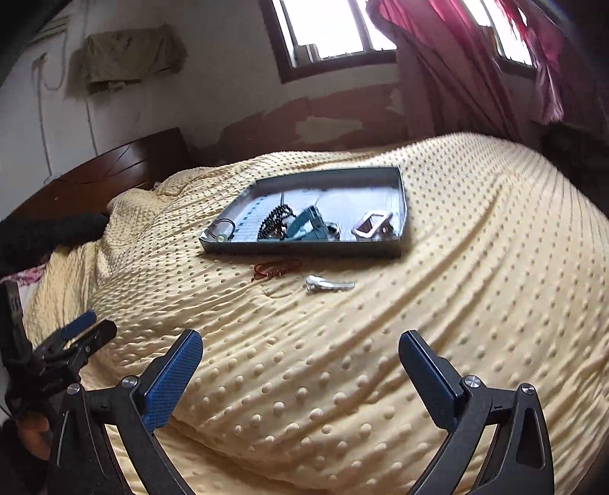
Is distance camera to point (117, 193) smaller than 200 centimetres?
yes

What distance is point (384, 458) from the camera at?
11.7 centimetres

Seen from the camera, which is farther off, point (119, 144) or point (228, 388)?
point (119, 144)

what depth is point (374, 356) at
17.7 centimetres

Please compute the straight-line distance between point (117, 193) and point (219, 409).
138.8 centimetres

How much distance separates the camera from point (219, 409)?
17.8 centimetres

